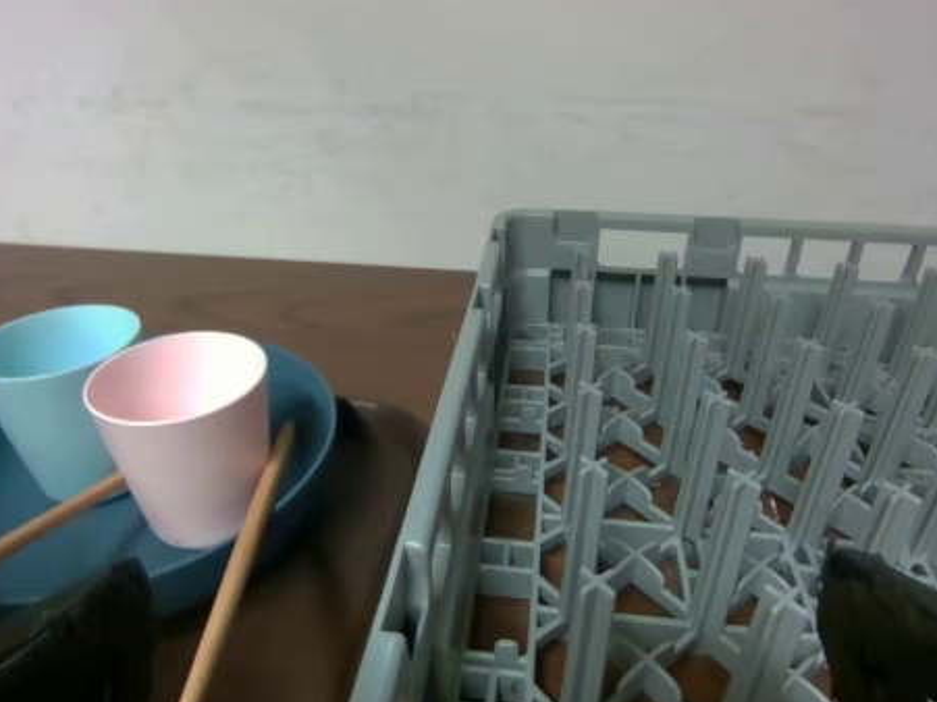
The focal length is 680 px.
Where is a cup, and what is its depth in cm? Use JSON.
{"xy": [179, 391], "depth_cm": 32.8}
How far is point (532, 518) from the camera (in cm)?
34.0
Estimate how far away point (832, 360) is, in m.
0.444
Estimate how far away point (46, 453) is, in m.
0.318
